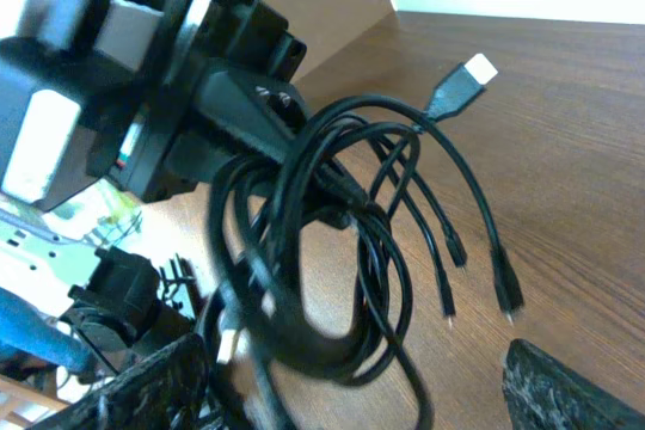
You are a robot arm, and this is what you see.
| the plug seen at [459, 90] grasp width | 1.7 centimeters |
